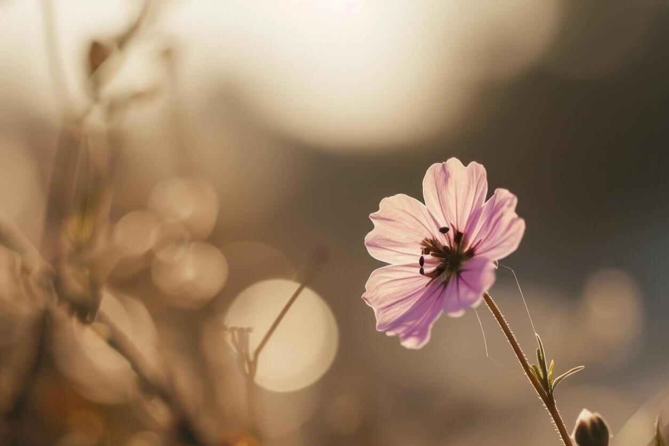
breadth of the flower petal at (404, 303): 0.015 m.
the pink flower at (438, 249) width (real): 0.038 m.
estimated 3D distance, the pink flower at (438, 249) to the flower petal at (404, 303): 0.016 m.
